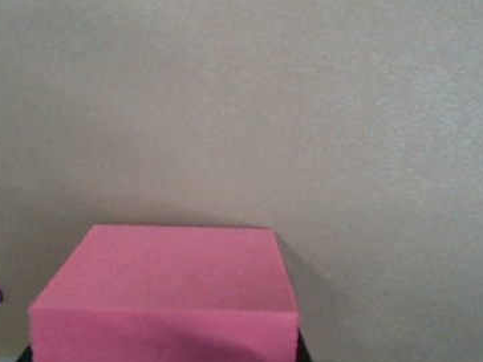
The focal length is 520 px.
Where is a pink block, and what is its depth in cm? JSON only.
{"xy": [163, 326], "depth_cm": 10.9}
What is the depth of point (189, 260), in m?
0.135
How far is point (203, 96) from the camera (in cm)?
16.2
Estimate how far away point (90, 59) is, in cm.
16.2
